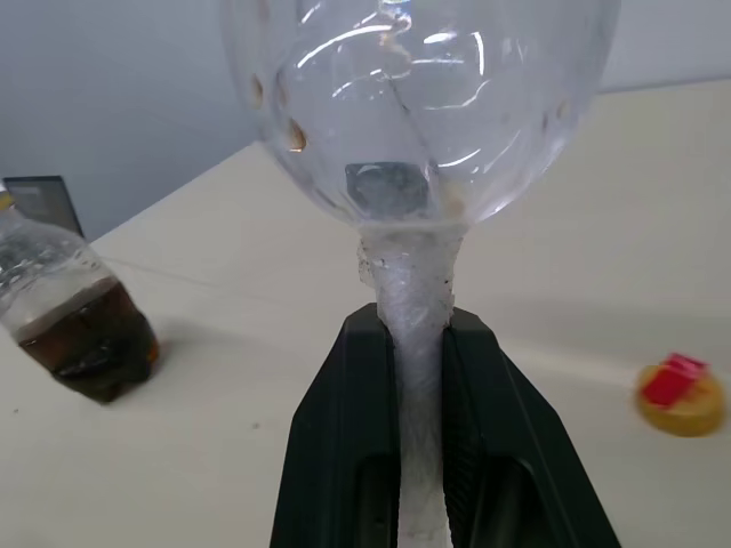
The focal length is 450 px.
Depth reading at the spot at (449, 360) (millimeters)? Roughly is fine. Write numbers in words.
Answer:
Seventy-five millimetres
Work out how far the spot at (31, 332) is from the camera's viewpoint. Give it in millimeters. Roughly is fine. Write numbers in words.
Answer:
Two hundred seventy-one millimetres
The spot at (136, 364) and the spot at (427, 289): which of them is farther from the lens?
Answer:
The spot at (136, 364)
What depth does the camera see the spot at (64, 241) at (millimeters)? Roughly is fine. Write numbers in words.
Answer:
Two hundred seventy-nine millimetres
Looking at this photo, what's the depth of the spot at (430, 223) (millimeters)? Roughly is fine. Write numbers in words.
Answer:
Eighty millimetres
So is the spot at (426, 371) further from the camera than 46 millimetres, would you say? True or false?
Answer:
True
